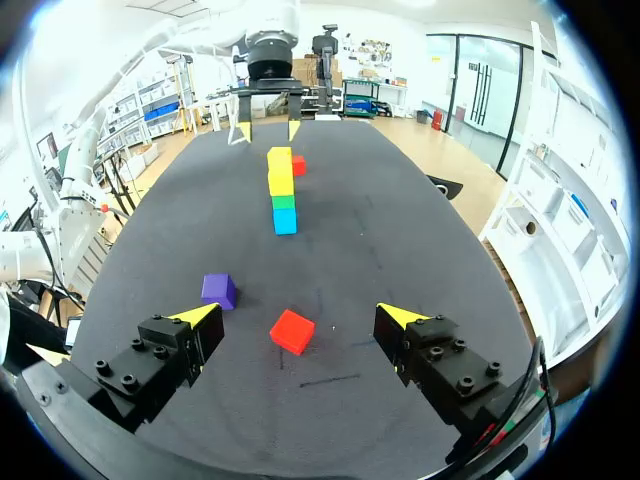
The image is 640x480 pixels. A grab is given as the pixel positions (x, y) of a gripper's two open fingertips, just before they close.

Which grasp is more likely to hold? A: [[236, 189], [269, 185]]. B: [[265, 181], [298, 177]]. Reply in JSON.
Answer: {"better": "B", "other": "finger_hits_object"}

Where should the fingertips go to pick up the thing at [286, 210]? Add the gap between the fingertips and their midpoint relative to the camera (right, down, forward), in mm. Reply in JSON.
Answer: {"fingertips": [[263, 181], [300, 178]], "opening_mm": 53, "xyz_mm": [-35, -74, 289]}

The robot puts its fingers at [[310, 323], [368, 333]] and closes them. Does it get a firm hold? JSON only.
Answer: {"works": false, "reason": "finger_hits_object"}

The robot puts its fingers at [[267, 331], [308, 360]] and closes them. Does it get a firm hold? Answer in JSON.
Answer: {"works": true}

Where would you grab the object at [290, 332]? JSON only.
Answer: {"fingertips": [[271, 324], [318, 349]]}

